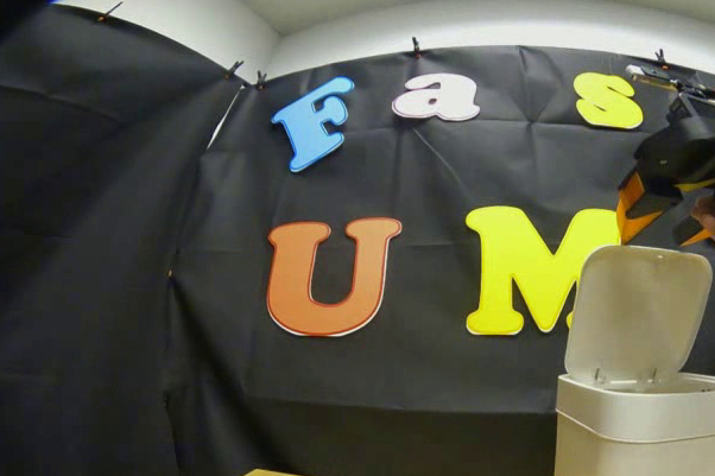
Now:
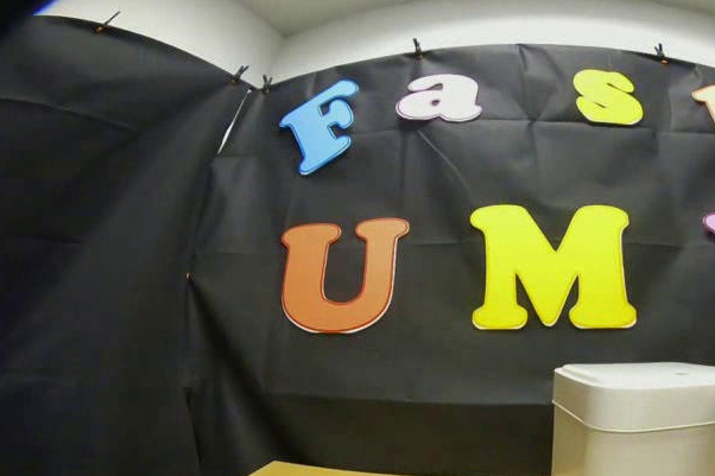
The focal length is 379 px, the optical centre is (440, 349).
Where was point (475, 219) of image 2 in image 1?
[471, 220]
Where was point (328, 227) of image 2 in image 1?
[317, 226]
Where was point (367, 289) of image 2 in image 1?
[357, 290]
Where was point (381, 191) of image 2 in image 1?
[374, 190]
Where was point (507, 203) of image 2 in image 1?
[504, 205]
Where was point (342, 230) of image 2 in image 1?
[332, 230]
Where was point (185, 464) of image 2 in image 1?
[165, 470]
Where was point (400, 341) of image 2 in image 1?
[391, 345]
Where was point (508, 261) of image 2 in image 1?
[505, 264]
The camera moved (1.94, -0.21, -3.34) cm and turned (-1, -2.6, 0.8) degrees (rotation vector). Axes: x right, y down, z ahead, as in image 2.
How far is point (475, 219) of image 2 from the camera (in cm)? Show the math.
Same point in image 1: (471, 220)
Lens distortion: too large to triangulate
Depth ≈ 81.7 cm
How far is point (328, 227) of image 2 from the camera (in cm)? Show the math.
Same point in image 1: (317, 226)
Lens distortion: too large to triangulate
Depth ≈ 89.2 cm
